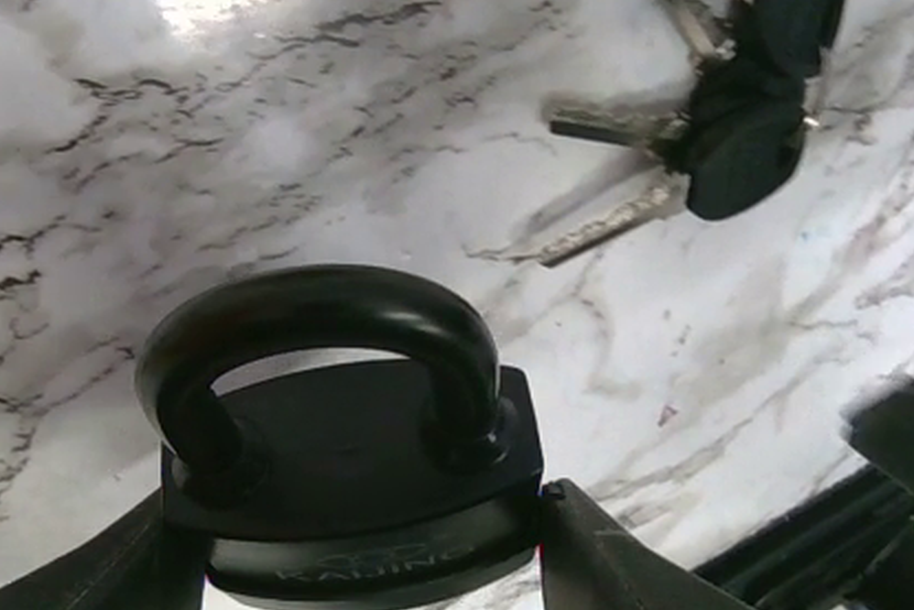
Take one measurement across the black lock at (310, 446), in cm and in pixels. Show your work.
True size ~ 5.4 cm
Endpoints: (164, 477), (529, 400)
Apparent size = sqrt((529 - 164)**2 + (477 - 400)**2) = 373 px
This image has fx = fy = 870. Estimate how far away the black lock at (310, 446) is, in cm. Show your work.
Depth = focal length * true size / apparent size = 870 * 5.4 / 373 = 12.6 cm
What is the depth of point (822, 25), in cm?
17.7
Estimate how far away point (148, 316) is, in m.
0.15
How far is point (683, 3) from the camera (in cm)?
16.8
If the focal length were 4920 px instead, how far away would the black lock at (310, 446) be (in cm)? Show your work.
Depth = focal length * true size / apparent size = 4920 * 5.4 / 373 = 71.2 cm
